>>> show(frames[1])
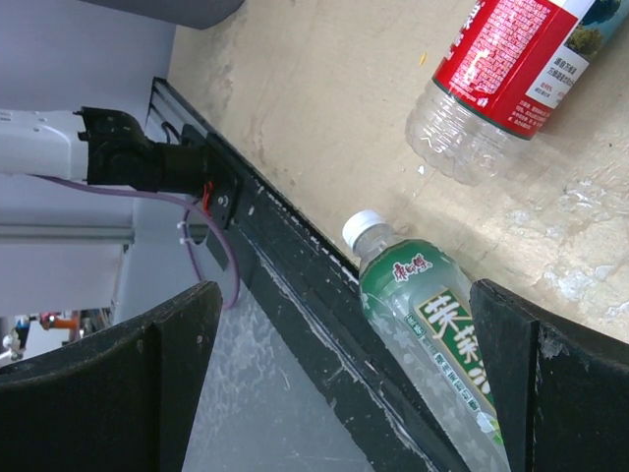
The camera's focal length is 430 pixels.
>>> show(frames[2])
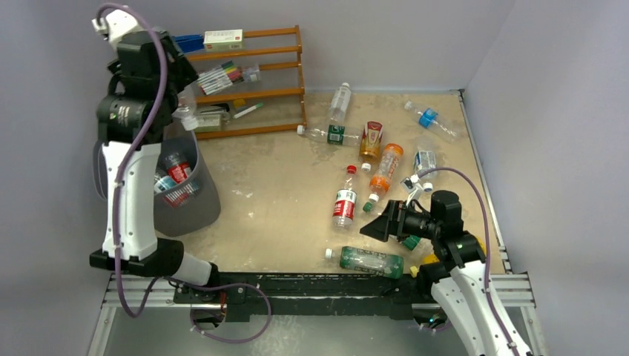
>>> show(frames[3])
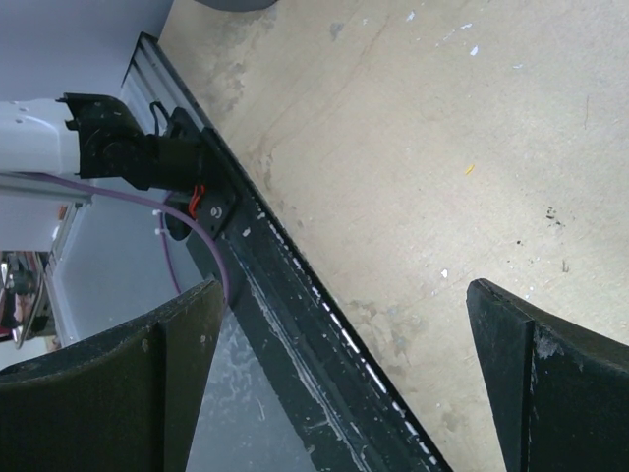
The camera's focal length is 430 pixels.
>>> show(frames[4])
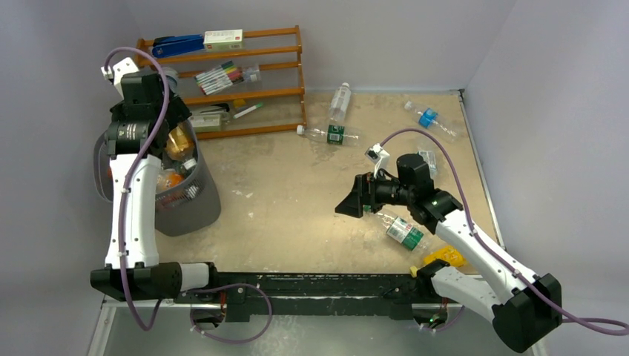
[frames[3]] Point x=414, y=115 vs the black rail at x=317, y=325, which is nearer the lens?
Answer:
Point x=414, y=115.
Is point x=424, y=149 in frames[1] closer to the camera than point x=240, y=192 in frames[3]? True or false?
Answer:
True.
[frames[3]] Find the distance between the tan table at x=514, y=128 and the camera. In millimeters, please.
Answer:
279 millimeters.
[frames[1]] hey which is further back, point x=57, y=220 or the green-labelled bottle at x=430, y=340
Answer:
Point x=57, y=220.
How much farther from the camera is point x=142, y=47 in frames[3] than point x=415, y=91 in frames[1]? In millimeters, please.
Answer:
388 millimeters.
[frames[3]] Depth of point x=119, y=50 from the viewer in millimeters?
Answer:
693 millimeters.
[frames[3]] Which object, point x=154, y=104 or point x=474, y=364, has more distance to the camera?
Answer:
Point x=154, y=104.
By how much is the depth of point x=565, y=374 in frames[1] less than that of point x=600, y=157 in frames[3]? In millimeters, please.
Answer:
160 millimeters.
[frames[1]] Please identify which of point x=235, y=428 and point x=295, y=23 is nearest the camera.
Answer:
Point x=295, y=23.
